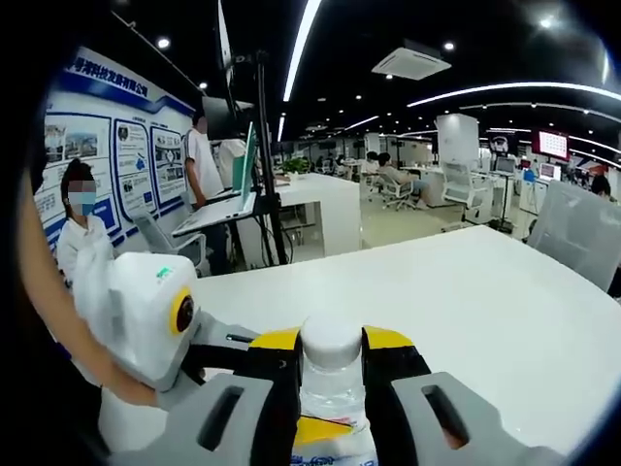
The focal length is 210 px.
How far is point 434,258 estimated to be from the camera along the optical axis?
50.8cm

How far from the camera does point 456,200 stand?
239.7 cm

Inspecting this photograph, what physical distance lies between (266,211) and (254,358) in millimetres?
697

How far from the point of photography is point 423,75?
2.52 m

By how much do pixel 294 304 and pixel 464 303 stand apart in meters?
0.34

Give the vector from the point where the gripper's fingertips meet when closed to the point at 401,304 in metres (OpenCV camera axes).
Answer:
(0.128, 0.077, 0.237)

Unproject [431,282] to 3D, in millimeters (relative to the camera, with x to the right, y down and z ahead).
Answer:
(231, 104, 415)

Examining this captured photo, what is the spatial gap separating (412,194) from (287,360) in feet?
13.42

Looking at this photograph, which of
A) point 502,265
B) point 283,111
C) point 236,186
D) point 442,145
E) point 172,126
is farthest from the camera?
point 283,111

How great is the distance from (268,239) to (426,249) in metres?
1.30

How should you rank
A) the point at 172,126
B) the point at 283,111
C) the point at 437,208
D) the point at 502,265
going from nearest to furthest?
the point at 502,265 < the point at 172,126 < the point at 437,208 < the point at 283,111

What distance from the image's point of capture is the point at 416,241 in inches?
24.71

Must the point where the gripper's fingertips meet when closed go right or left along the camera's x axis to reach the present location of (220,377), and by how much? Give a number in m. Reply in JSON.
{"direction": "left", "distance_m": 0.050}

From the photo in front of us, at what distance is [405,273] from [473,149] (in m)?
5.29

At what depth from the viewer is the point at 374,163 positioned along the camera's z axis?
13.067 feet

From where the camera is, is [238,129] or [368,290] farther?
[238,129]

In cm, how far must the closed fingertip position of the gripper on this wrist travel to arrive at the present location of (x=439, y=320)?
27.4

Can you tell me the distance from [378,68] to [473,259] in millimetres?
3525

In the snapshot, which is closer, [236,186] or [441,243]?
[441,243]

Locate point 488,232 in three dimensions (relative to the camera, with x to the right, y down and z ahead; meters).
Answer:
(0.624, -0.012, 0.628)

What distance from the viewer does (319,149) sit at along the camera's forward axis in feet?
17.14

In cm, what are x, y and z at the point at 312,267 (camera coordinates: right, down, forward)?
(-4.1, 8.3, 53.0)

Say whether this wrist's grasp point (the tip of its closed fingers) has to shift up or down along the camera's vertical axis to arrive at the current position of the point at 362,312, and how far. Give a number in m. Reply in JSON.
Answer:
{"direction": "down", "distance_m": 0.086}

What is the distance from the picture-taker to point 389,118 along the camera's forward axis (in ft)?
16.62

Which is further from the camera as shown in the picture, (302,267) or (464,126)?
(464,126)

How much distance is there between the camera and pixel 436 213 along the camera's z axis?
337.7 centimetres

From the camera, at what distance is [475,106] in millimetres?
3613
